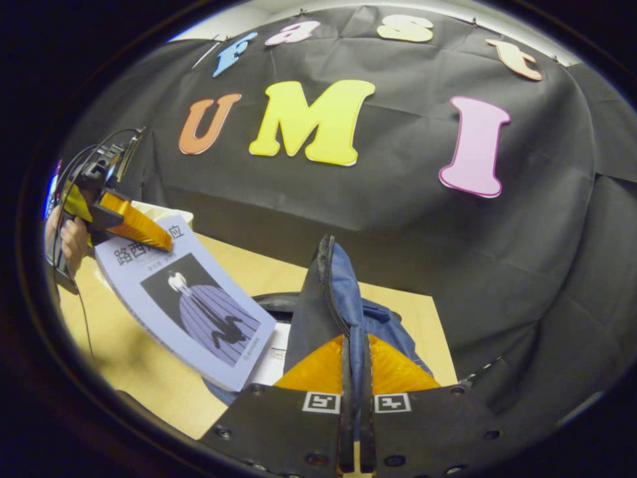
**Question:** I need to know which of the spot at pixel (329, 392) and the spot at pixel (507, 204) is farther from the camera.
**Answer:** The spot at pixel (507, 204).

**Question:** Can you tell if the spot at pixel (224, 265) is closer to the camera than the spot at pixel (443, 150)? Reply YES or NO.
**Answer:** NO.

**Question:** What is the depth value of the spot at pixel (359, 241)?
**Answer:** 604 mm.

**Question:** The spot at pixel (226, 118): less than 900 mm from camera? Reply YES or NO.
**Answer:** YES.

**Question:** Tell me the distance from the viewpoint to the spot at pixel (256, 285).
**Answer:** 567 mm.

